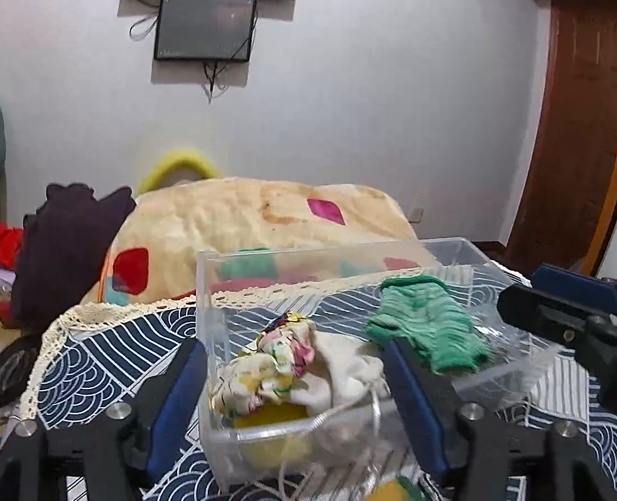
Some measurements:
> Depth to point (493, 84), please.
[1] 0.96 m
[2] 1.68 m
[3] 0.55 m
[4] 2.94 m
2
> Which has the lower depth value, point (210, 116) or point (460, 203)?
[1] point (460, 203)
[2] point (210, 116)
2
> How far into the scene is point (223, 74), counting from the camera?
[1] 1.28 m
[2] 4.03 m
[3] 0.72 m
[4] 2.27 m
1
